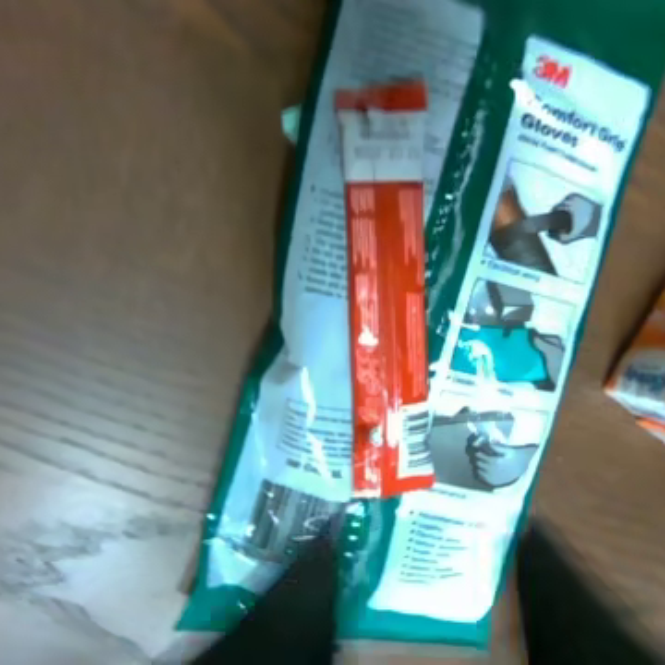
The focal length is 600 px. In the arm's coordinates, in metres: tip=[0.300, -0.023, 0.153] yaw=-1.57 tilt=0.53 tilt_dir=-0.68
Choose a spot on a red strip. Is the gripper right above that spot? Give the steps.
Red strip: at (386, 316)
Going straight down, the gripper lands at: (292, 403)
Offset right in the picture ≈ 0.032 m
Offset up in the picture ≈ 0.032 m
Picture right, in the arm's axes = (cos(yaw), sin(yaw)) = (cos(-1.57), sin(-1.57)) = (0.001, -1.000)
Picture up, in the arm's axes = (-sin(yaw), cos(yaw)) = (1.000, 0.001)
Move = offset right × picture right + offset up × picture up = 0.032 × (0.001, -1.000) + 0.032 × (1.000, 0.001) = (0.032, -0.032) m
Target = tip + move = (0.300, -0.023) + (0.032, -0.032) = (0.332, -0.055) m
Distance to move = √(0.032² + (-0.032)²) = 0.045 m
Lined up (within 0.02 m)? 0.045 ≥ 0.02, so no
